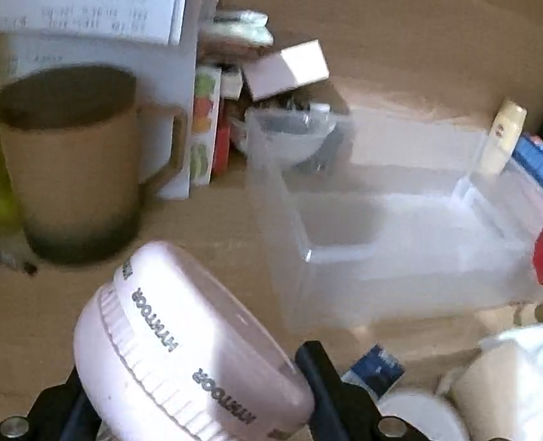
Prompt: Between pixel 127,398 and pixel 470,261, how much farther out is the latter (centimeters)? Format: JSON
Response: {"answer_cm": 18.0}

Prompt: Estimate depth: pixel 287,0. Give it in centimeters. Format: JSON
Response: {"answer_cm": 36.9}

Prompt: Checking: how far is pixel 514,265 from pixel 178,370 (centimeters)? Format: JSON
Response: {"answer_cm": 27.7}

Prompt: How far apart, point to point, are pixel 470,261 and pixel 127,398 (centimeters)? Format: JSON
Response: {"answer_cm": 24.5}

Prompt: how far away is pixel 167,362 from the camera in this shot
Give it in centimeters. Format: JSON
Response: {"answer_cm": 7.0}

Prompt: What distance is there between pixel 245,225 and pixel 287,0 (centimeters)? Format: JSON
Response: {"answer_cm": 24.1}

